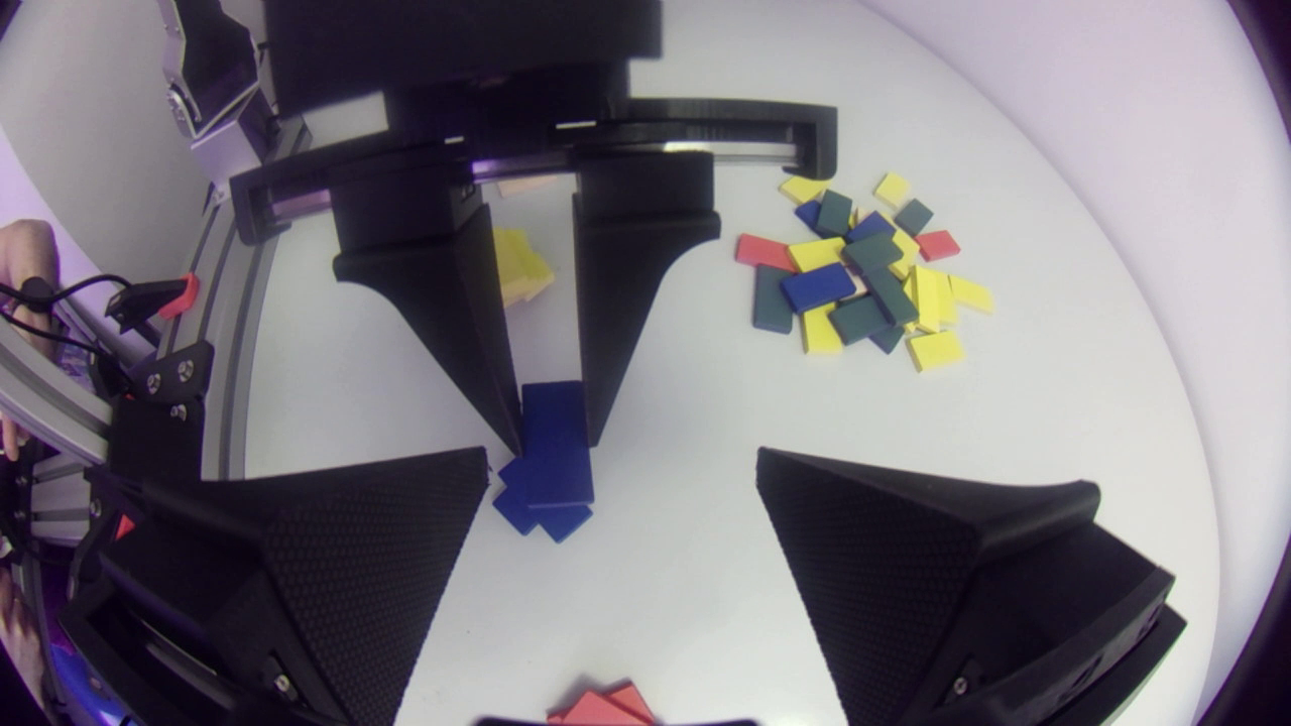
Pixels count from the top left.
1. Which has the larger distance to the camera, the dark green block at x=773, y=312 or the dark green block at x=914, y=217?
the dark green block at x=914, y=217
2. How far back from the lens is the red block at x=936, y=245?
28 centimetres
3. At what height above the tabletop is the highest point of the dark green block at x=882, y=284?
2 centimetres
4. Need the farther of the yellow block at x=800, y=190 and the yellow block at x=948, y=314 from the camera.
the yellow block at x=800, y=190
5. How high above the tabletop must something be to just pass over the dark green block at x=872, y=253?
2 centimetres
